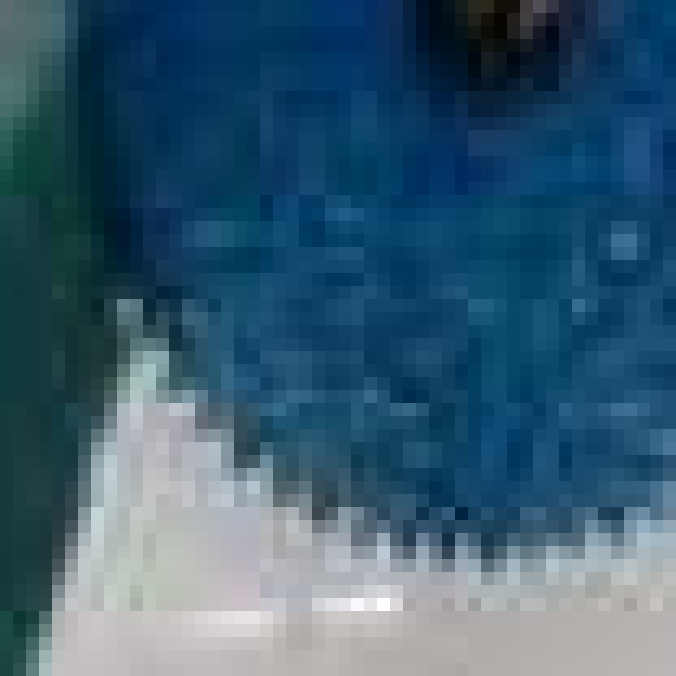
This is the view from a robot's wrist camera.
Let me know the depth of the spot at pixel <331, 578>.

Around 310 mm

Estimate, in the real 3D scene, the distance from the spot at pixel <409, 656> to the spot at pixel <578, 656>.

Around 56 mm

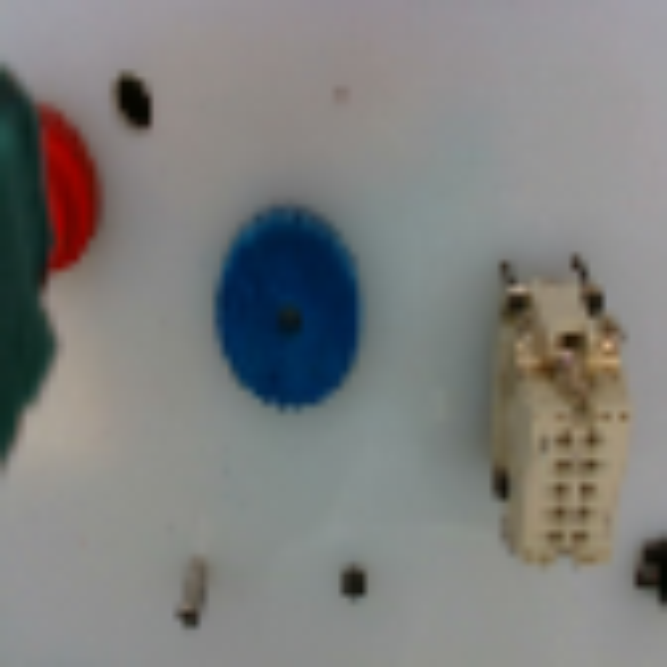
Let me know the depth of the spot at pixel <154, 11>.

Around 263 mm

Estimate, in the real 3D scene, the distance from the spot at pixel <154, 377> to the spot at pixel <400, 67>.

Around 204 mm

